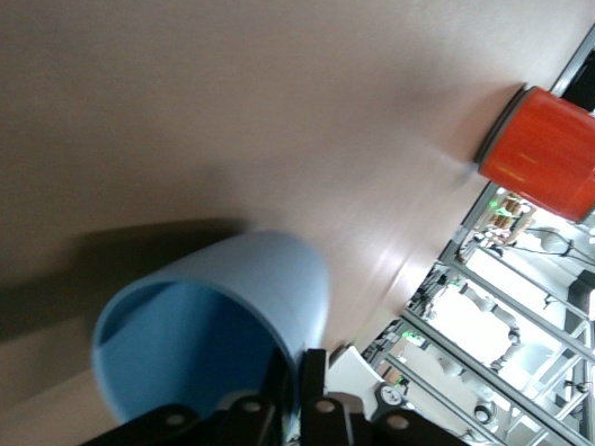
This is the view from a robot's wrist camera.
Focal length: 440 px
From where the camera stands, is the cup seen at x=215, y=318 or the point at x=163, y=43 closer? The point at x=163, y=43
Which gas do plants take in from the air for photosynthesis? Plants take in carbon dioxide for photosynthesis.
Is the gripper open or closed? Mostly closed, at the cup's rim
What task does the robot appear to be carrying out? It seems to be picking up or moving a blue cup.
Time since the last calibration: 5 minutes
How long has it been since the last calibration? 5 minutes
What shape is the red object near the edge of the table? Roughly cylindrical
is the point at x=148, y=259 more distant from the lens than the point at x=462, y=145 No
